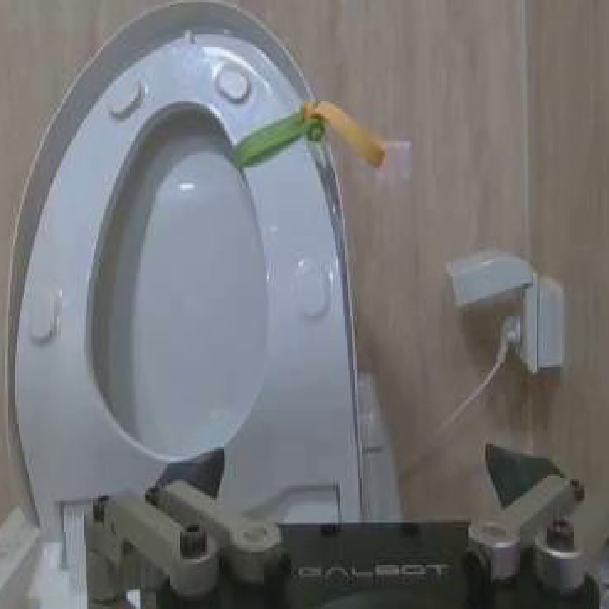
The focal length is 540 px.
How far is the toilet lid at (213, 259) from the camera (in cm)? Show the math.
Physical size ≈ 37.1 cm
Opposite edges: (12, 263), (343, 257)
Size in the image = √((343 - 12)² + (263 - 257)²) = 331 px
Distance = focal length × physical size / size in the image = 540 × 37.1 / 331 = 60.5 cm
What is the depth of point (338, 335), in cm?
55.9
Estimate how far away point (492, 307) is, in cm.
92.1
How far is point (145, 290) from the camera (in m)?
0.650
